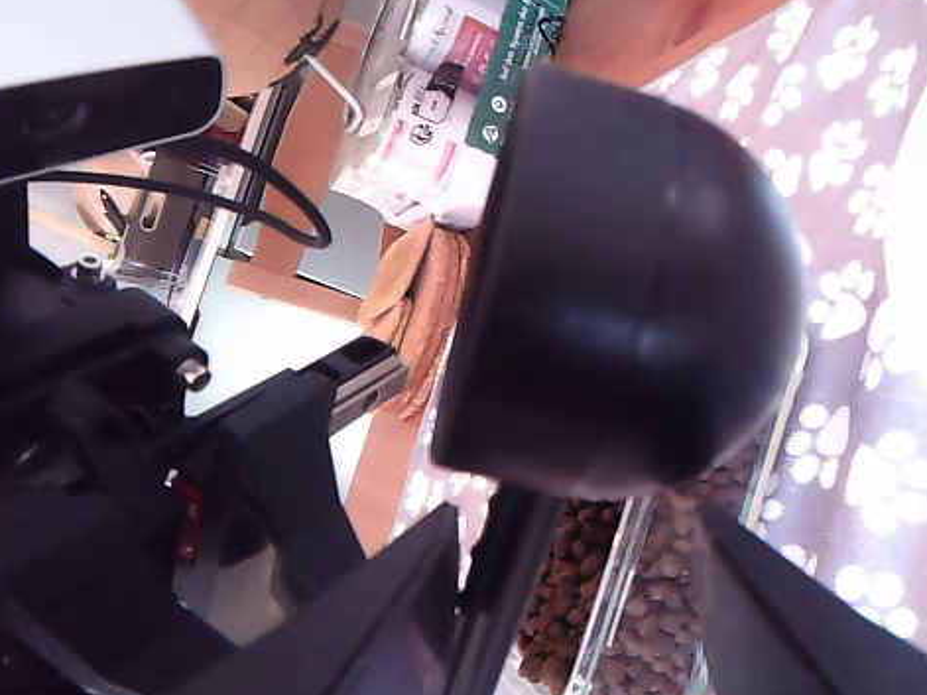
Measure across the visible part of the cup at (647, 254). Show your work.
Actual size ≈ 4.2 cm
Edge pixels: (588, 496), (683, 108)
Size in pixels = sqrt((683 - 588)^2 + (496 - 108)^2) = 399 px
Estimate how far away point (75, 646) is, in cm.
13.3
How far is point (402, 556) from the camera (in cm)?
11.0
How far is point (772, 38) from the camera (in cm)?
45.9
